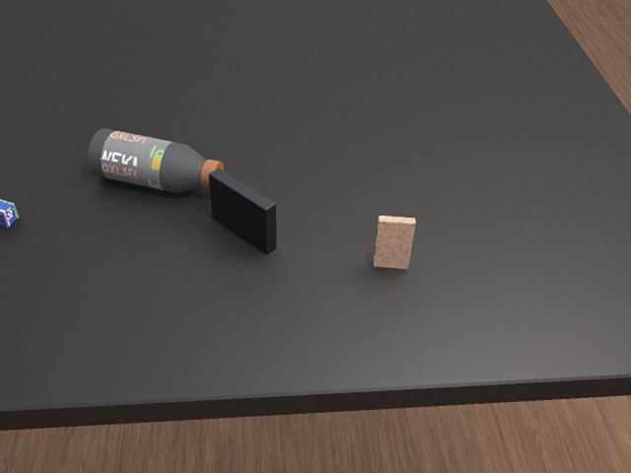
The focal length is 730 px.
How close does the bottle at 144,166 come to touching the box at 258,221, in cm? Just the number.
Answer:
1.6
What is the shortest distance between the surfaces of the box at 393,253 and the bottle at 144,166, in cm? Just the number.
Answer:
17.7
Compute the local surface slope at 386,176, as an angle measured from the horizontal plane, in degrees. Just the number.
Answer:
0
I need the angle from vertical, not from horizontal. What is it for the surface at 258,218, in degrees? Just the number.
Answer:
0
